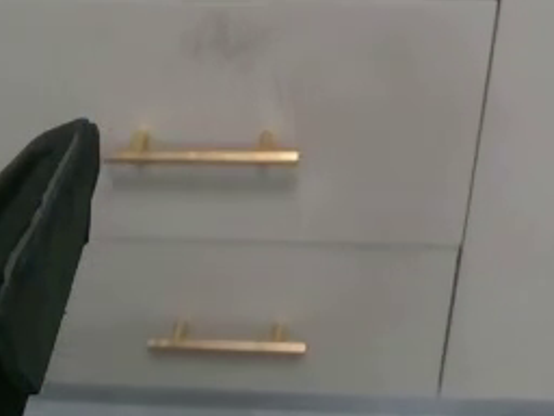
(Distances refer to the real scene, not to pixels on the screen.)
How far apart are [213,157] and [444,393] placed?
378 mm

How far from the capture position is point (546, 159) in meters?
0.510

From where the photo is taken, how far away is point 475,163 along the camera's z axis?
516 mm

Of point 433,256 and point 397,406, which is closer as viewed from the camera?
point 433,256

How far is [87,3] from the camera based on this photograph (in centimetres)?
45.3

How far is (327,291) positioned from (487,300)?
0.144m

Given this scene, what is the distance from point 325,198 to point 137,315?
23.8 centimetres

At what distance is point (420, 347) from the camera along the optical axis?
675mm

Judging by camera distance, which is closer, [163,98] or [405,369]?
[163,98]

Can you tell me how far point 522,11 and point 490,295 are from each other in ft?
0.916

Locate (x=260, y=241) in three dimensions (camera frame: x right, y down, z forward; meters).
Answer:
(-0.012, 0.028, 0.592)

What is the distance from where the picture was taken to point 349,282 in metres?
0.617

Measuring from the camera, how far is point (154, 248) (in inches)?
24.01

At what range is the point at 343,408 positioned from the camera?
0.818m

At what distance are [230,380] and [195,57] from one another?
381 mm

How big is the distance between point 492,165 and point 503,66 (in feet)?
0.286

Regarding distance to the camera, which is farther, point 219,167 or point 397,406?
point 397,406

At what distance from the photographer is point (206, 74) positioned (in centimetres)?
48.1

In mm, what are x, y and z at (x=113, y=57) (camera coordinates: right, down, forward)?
(-110, -103, 479)

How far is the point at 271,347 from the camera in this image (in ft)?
2.170

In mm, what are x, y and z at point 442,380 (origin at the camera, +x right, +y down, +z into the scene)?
(169, 173, 709)
